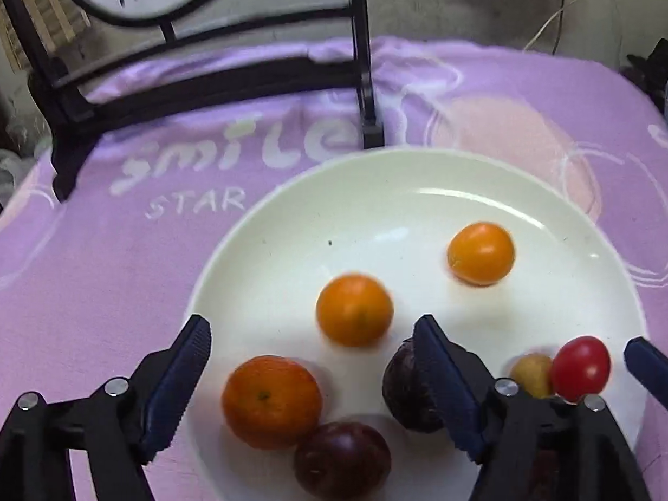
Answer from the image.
Prompt: Camera distance of the oranges? Report lengths in cm. Digits only.
Response: 14.8

Prompt: At what distance from the camera does the plate appear? Report lengths in cm. Digits only.
Response: 15.8

Prompt: Estimate one of the oranges's real width, not how big it looks in the image. Report lengths in cm. Digits only.
Response: 3.8

